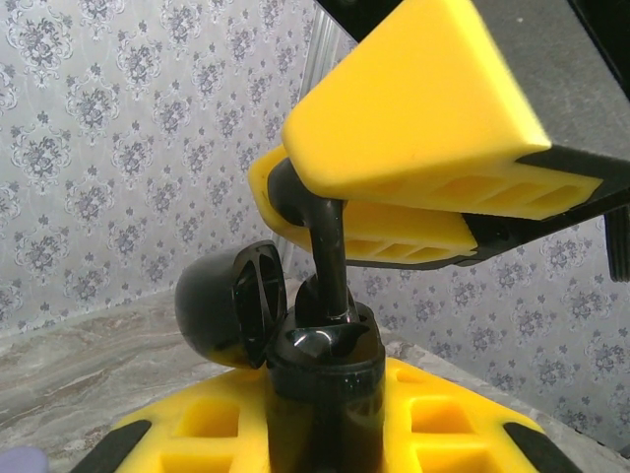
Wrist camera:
Prompt: Camera distance of the spot at pixel (456, 169)?
Response: Approximately 6.2 centimeters.

Prompt: Where along the depth axis is the upright black charging case at (325, 384), counting from the camera?
Response: Close to 5.7 centimeters.

Prompt: the depth at the spot at pixel (126, 220)?
Response: The spot at pixel (126, 220) sits about 59.2 centimeters away.

Prompt: Estimate the distance between the camera and the spot at pixel (65, 132).
Response: 48.3 centimeters.

